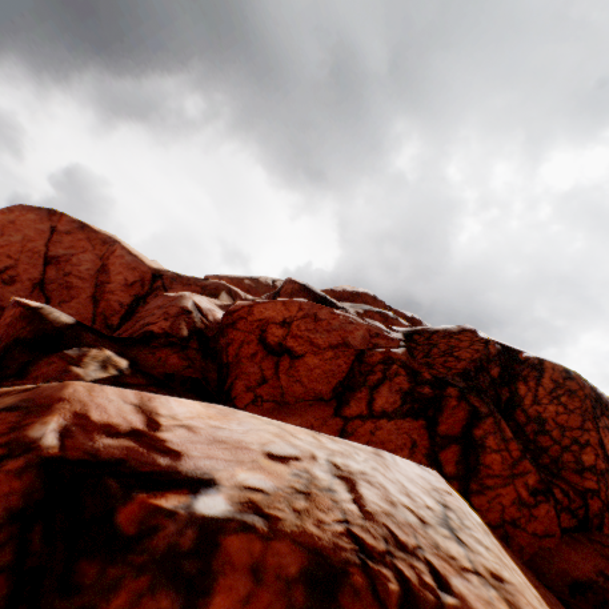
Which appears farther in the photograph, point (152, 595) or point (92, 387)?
point (92, 387)

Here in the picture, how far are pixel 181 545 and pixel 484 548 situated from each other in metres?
4.37

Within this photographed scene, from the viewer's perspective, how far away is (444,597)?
155 inches

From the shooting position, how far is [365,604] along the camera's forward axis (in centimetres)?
339

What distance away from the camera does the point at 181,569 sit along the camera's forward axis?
3.46 metres

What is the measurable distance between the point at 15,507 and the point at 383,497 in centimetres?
407

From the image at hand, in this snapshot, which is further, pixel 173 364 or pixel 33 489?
pixel 173 364

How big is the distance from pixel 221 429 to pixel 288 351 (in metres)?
9.14

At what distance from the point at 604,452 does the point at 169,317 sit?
56.4 feet

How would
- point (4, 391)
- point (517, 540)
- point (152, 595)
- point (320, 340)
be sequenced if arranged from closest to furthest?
point (152, 595) → point (4, 391) → point (517, 540) → point (320, 340)

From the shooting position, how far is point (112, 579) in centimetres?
341

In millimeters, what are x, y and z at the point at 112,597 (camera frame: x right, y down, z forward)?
(-1586, 2432, 3337)

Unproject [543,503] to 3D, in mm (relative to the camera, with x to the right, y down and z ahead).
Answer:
(7302, 6123, 12547)

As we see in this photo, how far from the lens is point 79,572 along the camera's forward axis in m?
3.42

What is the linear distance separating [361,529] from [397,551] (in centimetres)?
43

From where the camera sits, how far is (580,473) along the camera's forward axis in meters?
13.7

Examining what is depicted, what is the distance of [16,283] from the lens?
25.2 m

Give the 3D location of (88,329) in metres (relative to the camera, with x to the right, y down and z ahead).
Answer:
(-8.26, 1.05, 16.32)

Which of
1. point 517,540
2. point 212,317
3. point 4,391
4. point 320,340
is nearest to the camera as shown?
point 4,391

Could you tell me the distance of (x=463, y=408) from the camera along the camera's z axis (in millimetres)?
13241

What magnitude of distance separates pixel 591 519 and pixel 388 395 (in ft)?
24.6

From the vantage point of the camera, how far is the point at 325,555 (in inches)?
145

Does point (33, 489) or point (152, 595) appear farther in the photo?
point (33, 489)
